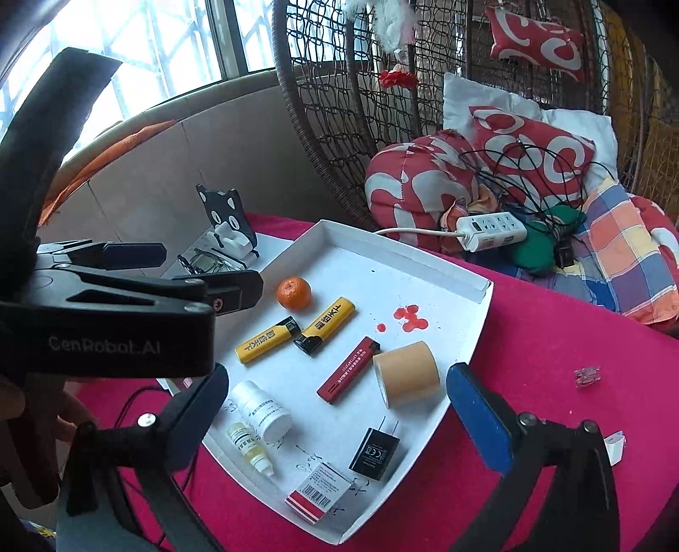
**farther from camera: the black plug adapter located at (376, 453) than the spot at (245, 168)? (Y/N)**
N

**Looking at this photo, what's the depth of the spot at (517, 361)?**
23.4cm

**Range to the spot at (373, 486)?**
18.2cm

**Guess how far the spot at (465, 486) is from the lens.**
16.4cm

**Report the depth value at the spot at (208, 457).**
21.1cm

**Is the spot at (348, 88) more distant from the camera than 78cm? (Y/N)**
N

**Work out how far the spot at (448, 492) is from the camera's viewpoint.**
16.5cm

